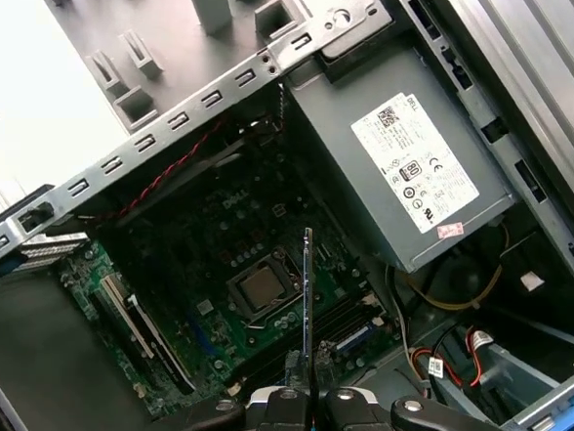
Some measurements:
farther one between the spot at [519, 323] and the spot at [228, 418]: The spot at [519, 323]
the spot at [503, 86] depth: 8.6 inches
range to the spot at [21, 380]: 10.3 inches
